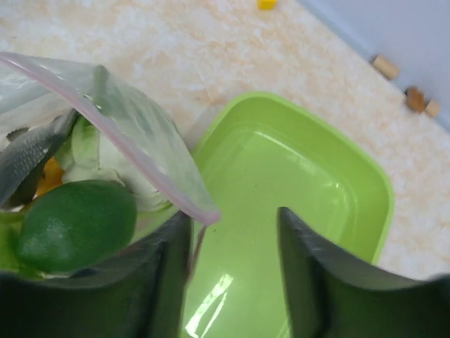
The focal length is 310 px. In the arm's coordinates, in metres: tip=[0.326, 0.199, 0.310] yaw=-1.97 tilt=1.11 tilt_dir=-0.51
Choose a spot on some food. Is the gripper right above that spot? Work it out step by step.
Food: at (78, 228)
Spot straight below the gripper: (190, 231)
Gap right in the picture ≈ -0.086 m
Gap up in the picture ≈ -0.007 m
Picture right, in the arm's axes = (cos(yaw), sin(yaw)) = (cos(-1.97), sin(-1.97)) = (-0.389, -0.921)
Picture up, in the arm's axes = (-sin(yaw), cos(yaw)) = (0.921, -0.389)
Move = gap right · picture right + gap up · picture up = -0.086 · (-0.389, -0.921) + (-0.007) · (0.921, -0.389) = (0.027, 0.082) m
Goal = tip + move = (0.326, 0.199) + (0.027, 0.082) = (0.353, 0.281) m
Length of the move = √(0.027² + 0.082²) = 0.086 m
Lined up (within 0.02 m)? 0.086 ≥ 0.02, so no
